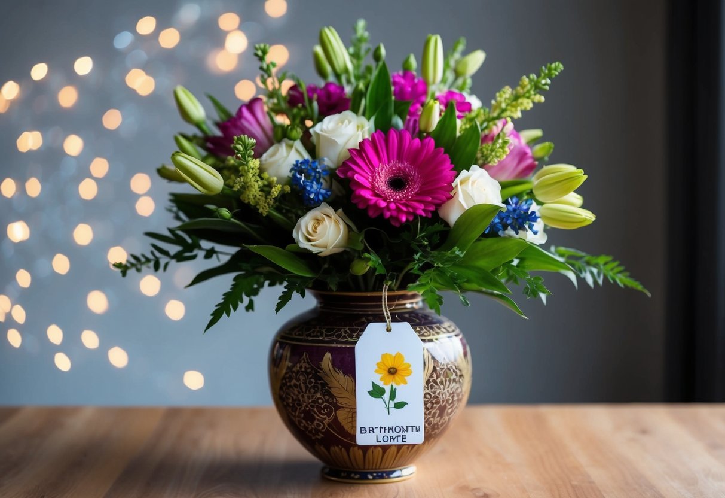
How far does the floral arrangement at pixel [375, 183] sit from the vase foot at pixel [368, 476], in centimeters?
Just about 26.5 centimeters.
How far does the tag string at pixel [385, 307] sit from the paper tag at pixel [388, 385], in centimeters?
Just about 6.4 centimeters.
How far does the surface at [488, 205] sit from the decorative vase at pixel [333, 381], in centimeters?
Just about 19.4 centimeters.
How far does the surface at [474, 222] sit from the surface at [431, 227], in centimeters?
Just about 3.6 centimeters.
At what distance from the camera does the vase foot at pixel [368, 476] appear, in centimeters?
It's roughly 98.1 centimeters from the lens.
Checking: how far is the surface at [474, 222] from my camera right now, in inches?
Approximately 35.4 inches.
